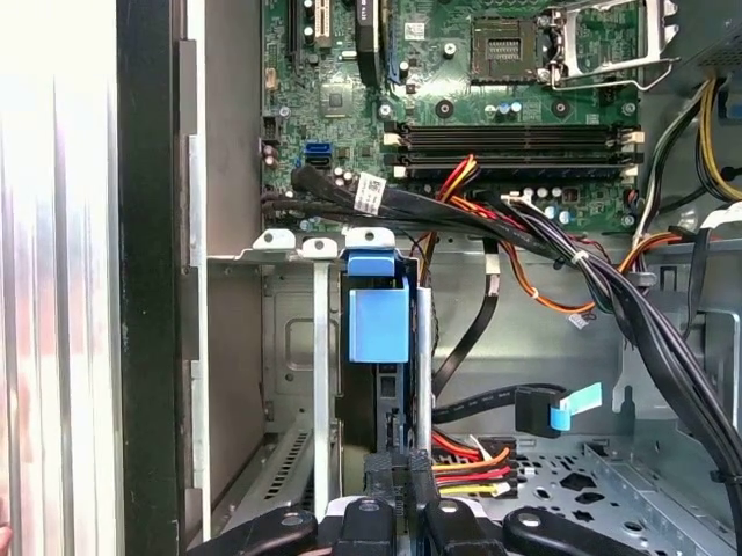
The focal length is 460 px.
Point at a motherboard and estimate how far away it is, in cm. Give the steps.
Pixel: (387, 89)
Edge pixels: (263, 113), (637, 116)
Span in the image = √((637 − 263)² + (116 − 113)²) = 374 px
True span ≈ 24.2 cm
Depth = focal length × true span ÷ span in the image = 460 × 24.2 ÷ 374 = 29.8 cm
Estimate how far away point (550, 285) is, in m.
0.312
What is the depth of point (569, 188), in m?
0.290
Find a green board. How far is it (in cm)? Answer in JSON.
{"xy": [322, 101], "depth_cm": 30.2}
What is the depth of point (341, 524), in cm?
10.3
